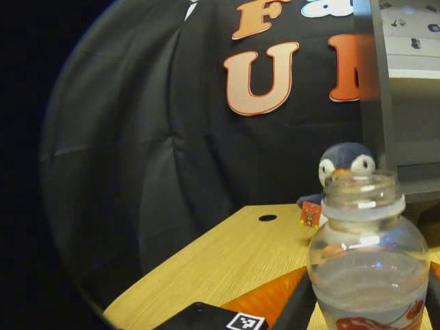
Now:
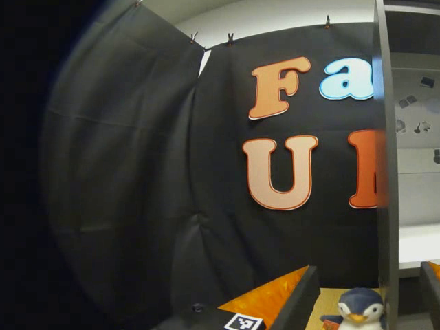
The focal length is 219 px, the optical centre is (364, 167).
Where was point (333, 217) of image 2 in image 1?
[313, 117]
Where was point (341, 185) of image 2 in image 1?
[321, 83]
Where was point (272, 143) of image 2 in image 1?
[253, 54]
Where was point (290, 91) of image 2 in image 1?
[273, 15]
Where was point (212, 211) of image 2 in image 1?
[188, 133]
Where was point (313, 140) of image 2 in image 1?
[294, 45]
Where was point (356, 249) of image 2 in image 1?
hidden
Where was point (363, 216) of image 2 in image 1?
[345, 109]
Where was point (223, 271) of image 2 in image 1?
[197, 201]
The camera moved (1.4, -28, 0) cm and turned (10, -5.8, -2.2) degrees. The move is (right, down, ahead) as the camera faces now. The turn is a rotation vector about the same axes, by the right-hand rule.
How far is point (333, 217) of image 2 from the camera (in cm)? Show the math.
In image 1: (313, 117)
Lens distortion: too large to triangulate
Estimated depth: about 77.2 cm
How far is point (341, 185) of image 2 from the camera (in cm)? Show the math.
In image 1: (321, 83)
Lens distortion: too large to triangulate
Estimated depth: about 77.8 cm
